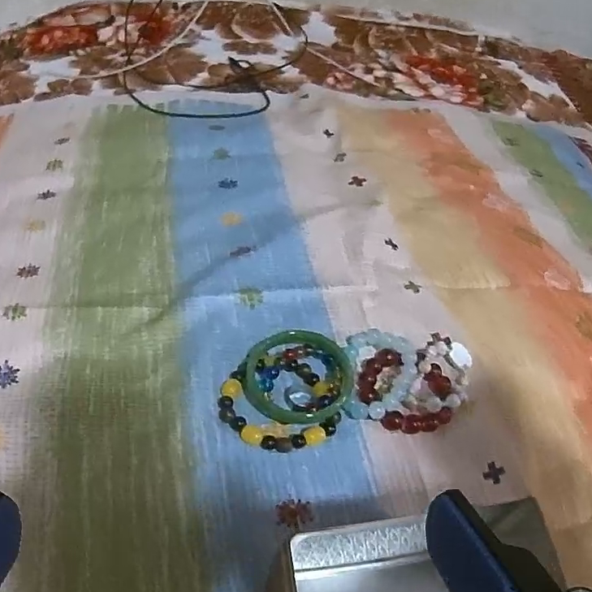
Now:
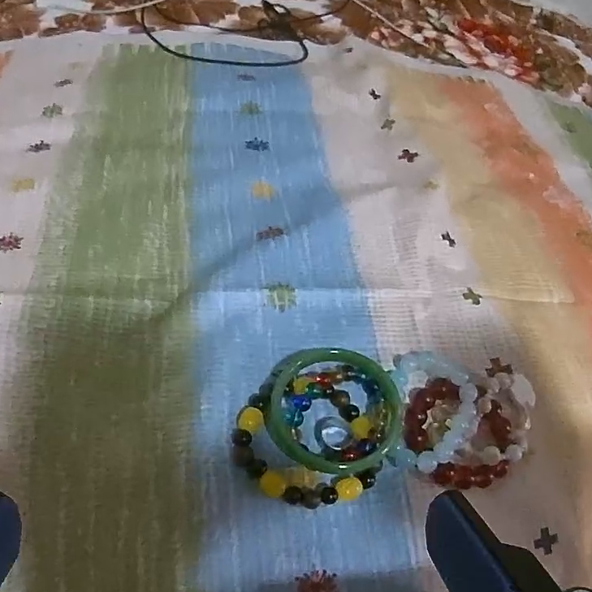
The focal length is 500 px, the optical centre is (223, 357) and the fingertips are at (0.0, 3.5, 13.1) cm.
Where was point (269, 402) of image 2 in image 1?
[245, 375]
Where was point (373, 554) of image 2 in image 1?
[338, 485]
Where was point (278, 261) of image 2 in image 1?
[247, 271]
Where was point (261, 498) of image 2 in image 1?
[243, 445]
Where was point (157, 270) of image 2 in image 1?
[150, 285]
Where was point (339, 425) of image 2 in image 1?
[303, 390]
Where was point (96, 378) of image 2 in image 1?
[106, 367]
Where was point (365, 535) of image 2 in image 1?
[330, 471]
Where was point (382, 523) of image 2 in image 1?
[344, 461]
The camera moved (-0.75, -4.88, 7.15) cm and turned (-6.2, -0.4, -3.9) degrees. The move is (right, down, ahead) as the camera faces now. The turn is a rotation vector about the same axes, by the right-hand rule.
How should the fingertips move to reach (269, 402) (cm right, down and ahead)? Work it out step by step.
Match in image 1: (245, 375)
Lens distortion: small
Without the rotation = (245, 375) rotated by (6.2, 0.4, 3.9) degrees = (249, 322)
Disparity in y = 322 - 402 = -80 px
Pixels from centre = 322 - 357 = -35 px
Depth = (focal length * move down - pixels from centre * move ahead) / disparity = (500 * (-4.88) - (-35) * 7.15) / (-80) = (-2440 - (-250.25)) / (-80) = -2189.75 / (-80) = 27.4 cm
Right of the camera = (x - centre x) * depth / focal length = (269 - 223) * 27.4 / 500 = 2.5 cm
Down from the camera = (y - centre y) * depth / focal length = (402 - 357) * 27.4 / 500 = 2.5 cm
Offset = (right, down, depth) - fingertips = (2.5, 2.5, 27.4) - (0.0, 3.5, 13.1) = (2.5, -1.0, 14.3) cm
Would the fingertips close on that exact spot? no
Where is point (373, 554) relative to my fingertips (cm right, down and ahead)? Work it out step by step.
Match in image 1: (338, 485)
Lens distortion: too large to triangulate
Depth: about 23.3 cm
Right of the camera: about 7.6 cm
Down from the camera: about 10.0 cm
Offset = (right, down, depth) - fingertips = (7.6, 10.0, 23.3) - (0.0, 3.5, 13.1) = (7.6, 6.5, 10.2) cm
Would the fingertips close on that exact spot? no
